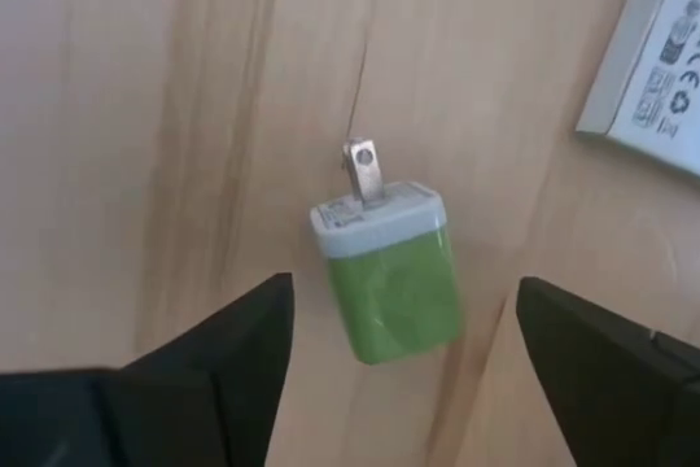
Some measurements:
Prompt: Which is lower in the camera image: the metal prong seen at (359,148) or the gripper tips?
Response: The gripper tips.

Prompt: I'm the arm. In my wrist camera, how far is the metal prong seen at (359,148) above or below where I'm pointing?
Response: Up: 3.7 cm.

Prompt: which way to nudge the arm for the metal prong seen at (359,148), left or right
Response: Left.

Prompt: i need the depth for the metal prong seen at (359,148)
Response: Around 11.5 cm.

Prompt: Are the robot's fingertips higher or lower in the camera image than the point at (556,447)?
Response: Higher.

